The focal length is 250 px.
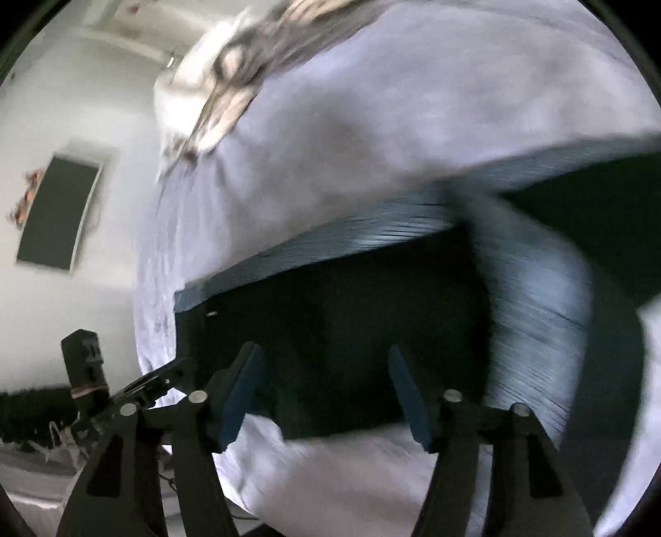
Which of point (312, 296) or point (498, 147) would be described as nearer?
point (498, 147)

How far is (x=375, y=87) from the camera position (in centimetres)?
24.7

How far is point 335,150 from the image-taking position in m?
0.27

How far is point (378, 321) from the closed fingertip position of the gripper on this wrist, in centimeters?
9.9

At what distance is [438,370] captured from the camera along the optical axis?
0.583ft

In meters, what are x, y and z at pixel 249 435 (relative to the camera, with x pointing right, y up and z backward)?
(-0.102, -0.212, -0.293)

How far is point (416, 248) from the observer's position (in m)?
0.20

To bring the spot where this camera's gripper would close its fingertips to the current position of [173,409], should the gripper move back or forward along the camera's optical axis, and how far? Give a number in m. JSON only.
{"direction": "back", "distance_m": 0.058}

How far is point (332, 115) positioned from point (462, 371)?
0.32 meters

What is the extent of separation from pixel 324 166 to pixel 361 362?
0.22 m

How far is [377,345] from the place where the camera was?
0.21 metres

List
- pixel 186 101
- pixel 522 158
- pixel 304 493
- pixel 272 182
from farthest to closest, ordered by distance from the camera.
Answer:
pixel 186 101 > pixel 272 182 > pixel 304 493 > pixel 522 158

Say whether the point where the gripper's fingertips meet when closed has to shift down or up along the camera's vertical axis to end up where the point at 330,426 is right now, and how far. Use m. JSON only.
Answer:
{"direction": "down", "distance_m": 0.110}

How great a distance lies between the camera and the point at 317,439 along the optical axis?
0.766ft

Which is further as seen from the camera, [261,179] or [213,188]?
[213,188]

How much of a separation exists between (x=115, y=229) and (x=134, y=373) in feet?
2.73

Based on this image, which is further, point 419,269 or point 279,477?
point 279,477

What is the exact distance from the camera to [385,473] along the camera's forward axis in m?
0.18

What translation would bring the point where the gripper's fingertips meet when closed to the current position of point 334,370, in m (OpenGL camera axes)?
(0.009, -0.049, -0.107)

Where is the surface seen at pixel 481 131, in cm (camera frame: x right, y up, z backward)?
(14.4, 13.8, -17.0)

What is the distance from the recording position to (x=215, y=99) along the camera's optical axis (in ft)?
1.44

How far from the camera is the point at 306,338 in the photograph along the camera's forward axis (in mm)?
262

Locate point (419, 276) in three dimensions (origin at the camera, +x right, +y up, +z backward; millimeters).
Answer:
(79, 4, -201)

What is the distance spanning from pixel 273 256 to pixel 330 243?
0.280ft

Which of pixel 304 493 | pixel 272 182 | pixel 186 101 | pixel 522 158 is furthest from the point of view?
pixel 186 101

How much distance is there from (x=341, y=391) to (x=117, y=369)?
1.41m

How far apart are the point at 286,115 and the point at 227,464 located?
57.0 cm
